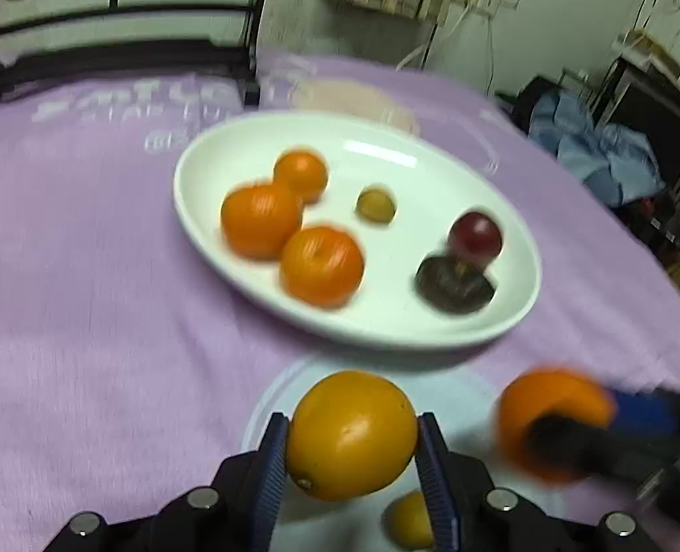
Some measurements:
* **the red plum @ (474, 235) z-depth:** 264 mm
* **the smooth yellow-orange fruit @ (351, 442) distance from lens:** 97 mm
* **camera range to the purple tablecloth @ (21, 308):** 167 mm
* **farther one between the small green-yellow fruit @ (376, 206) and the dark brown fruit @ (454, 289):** The small green-yellow fruit
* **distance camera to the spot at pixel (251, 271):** 216 mm
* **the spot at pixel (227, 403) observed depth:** 169 mm
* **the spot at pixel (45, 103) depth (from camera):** 333 mm
